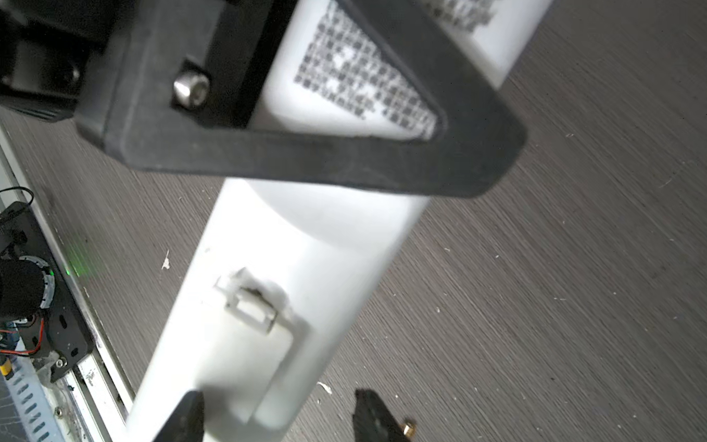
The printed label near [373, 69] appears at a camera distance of 76 mm.
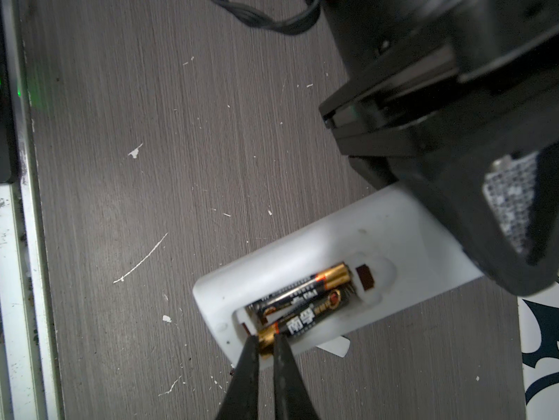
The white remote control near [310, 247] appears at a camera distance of 96 mm.
